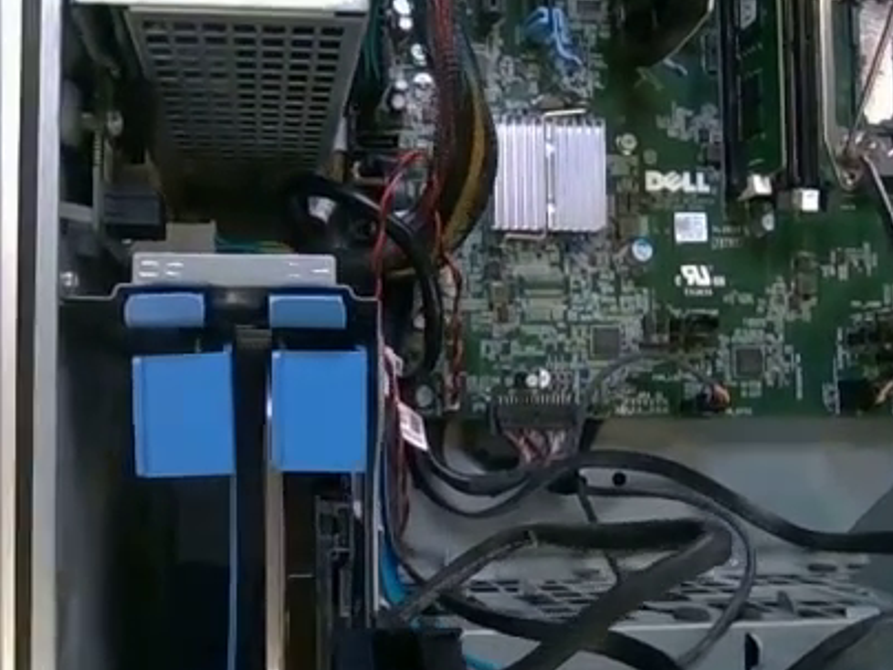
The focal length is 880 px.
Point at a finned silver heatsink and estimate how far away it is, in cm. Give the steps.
Pixel: (553, 162)
Edge pixels: (549, 118), (549, 233)
Apparent span = 233 - 118 = 115 px
Actual span ~ 4.4 cm
Distance from the camera = focal length * actual span / apparent span = 880 * 4.4 / 115 = 33.7 cm
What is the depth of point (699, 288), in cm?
34.2
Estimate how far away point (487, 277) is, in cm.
33.3
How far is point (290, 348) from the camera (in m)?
0.19
